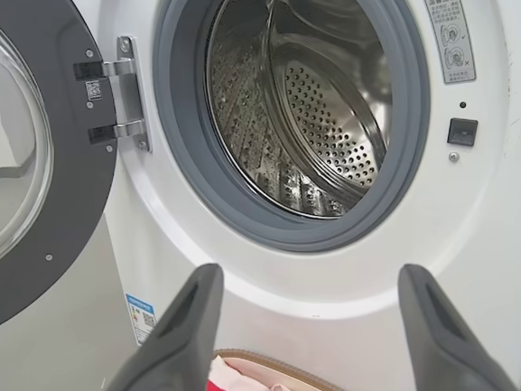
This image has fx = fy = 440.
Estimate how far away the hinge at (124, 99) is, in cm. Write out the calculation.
Actual size ≈ 11.6 cm
Opposite edges: (117, 41), (130, 137)
Size in pixels = sqrt((130 - 117)^2 + (137 - 41)^2) = 97 px
Distance from the camera = focal length * actual size / size in pixels = 440 * 11.6 / 97 = 52.6 cm
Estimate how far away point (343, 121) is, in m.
0.832
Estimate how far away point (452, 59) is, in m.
0.357
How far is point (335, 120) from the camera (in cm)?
83.9
